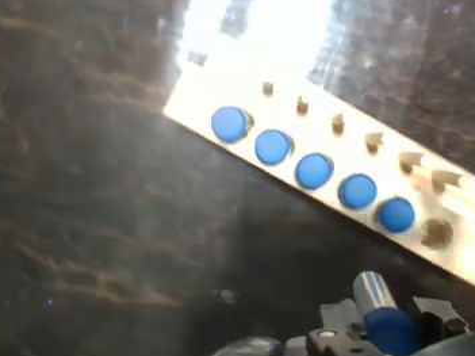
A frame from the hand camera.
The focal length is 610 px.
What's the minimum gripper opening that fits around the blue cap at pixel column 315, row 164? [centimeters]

2.2 centimeters

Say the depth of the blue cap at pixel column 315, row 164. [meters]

0.358 meters

